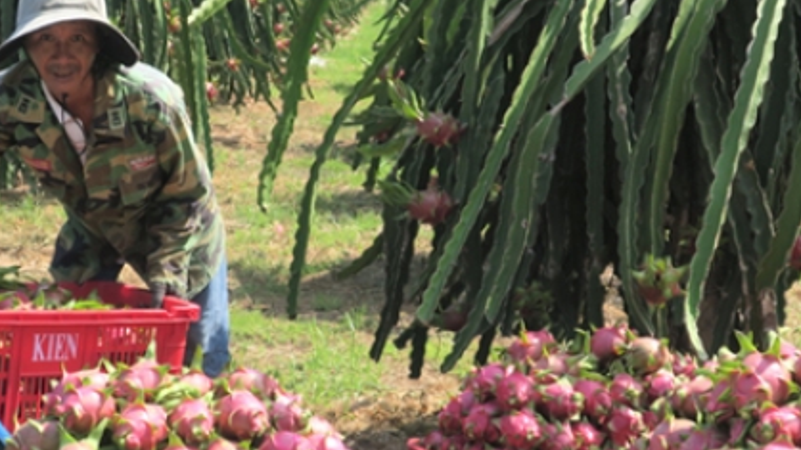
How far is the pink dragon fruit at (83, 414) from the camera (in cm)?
288.5
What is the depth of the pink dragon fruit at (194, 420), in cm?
292.0
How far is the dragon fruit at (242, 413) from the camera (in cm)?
296.7
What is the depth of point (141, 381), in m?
3.014
